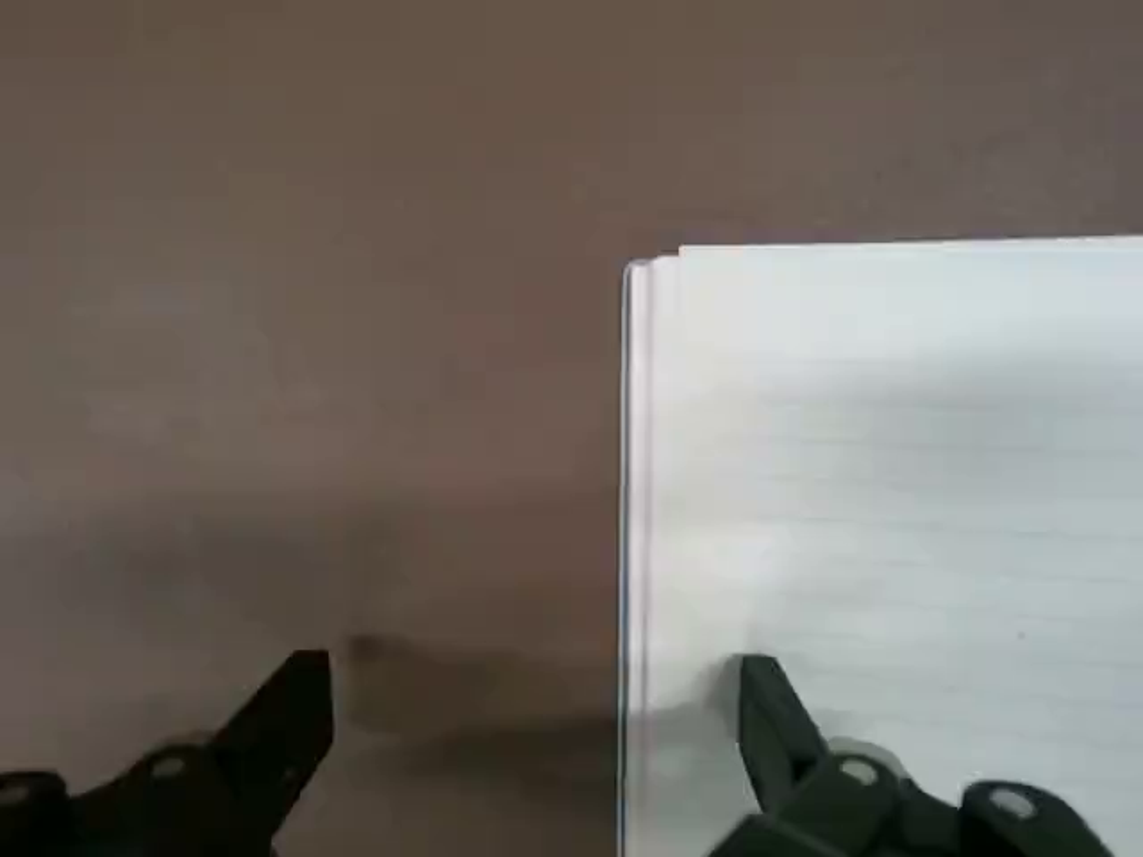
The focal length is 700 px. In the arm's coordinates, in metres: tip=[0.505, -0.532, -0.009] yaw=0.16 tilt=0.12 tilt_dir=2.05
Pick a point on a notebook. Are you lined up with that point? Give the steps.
Notebook: pixel (893, 534)
Spot straight below the gripper: (537, 662)
Offset right in the picture ≈ 0.074 m
Offset up in the picture ≈ 0.032 m
Picture right, in the arm's axes = (cos(yaw), sin(yaw)) = (cos(0.16), sin(0.16)) = (0.987, 0.159)
Picture up, in the arm's axes = (-sin(yaw), cos(yaw)) = (-0.159, 0.987)
Move = offset right × picture right + offset up × picture up = 0.074 × (0.987, 0.159) + 0.032 × (-0.159, 0.987) = (0.068, 0.043) m
Target = tip + move = (0.505, -0.532) + (0.068, 0.043) = (0.573, -0.489) m
Distance to move = √(0.068² + 0.043²) = 0.080 m
Lined up (within 0.02 m)? 0.080 ≥ 0.02, so no
